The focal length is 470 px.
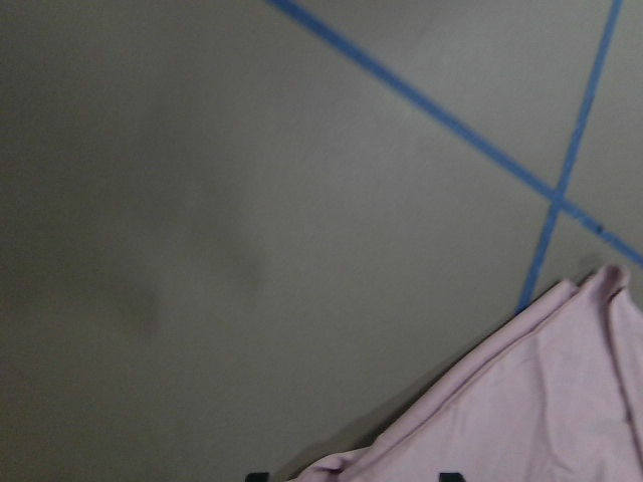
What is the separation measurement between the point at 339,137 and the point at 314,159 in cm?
1.9

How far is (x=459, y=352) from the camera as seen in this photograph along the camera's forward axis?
0.28 m

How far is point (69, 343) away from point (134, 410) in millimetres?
42

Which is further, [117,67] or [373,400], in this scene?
[373,400]

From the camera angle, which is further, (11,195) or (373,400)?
(373,400)

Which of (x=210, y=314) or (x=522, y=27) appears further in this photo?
(x=522, y=27)

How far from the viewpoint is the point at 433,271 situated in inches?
10.91

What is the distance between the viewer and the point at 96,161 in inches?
8.33

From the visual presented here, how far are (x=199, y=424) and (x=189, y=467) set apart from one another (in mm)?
20

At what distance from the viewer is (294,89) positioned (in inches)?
9.72

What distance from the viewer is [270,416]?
0.24 m

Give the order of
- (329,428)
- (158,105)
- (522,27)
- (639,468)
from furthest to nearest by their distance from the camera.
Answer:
(639,468)
(522,27)
(329,428)
(158,105)

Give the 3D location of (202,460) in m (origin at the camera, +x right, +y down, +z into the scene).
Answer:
(-0.057, 0.104, 0.225)

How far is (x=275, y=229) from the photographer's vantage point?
241mm

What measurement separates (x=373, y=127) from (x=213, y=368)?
154 mm

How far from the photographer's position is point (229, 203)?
0.23m

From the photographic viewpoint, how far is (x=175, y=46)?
8.86 inches

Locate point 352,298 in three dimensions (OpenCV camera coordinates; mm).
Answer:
(17, 30, 257)

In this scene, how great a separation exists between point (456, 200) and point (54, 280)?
0.22m

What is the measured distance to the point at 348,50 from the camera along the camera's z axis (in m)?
0.26

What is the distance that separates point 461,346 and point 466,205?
86 mm

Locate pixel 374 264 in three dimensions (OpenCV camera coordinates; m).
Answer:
(0.029, 0.012, 0.262)

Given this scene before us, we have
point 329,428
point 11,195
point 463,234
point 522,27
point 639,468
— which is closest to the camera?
point 11,195
